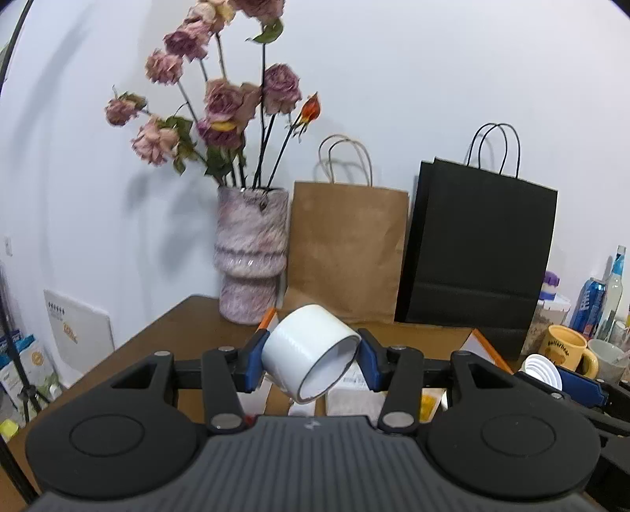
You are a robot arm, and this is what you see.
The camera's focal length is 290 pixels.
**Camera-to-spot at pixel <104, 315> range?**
approx. 72.5 centimetres

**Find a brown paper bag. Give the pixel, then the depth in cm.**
<347, 252>, 50.5 centimetres

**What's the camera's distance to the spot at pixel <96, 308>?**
approx. 73.5 centimetres

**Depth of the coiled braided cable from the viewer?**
no coiled braided cable in view

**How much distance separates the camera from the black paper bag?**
approx. 42.6 centimetres

